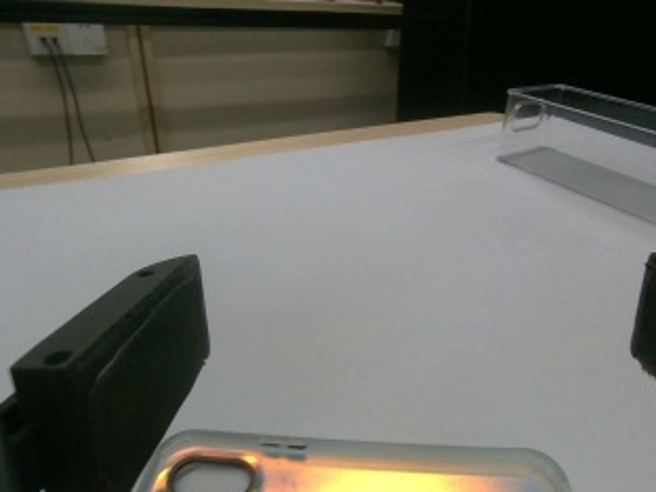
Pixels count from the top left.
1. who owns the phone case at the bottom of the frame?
can't tell from the photo
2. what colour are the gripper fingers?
black
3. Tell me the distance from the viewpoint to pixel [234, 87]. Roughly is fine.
5 ft.
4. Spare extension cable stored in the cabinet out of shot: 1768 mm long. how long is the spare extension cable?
The spare extension cable is 1768 mm long.
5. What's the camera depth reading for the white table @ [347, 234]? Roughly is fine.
1 ft.
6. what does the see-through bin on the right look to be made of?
clear plastic
